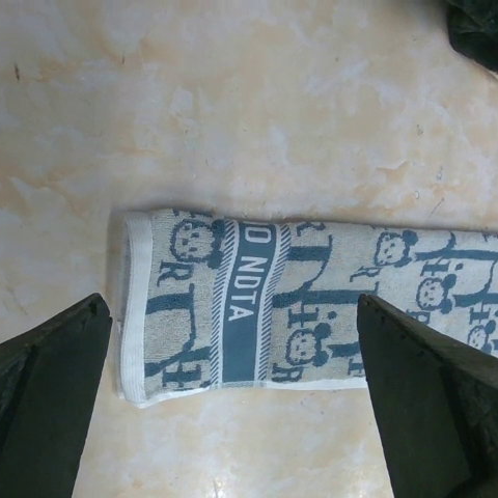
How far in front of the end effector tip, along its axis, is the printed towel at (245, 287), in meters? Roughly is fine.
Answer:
About 0.09 meters.
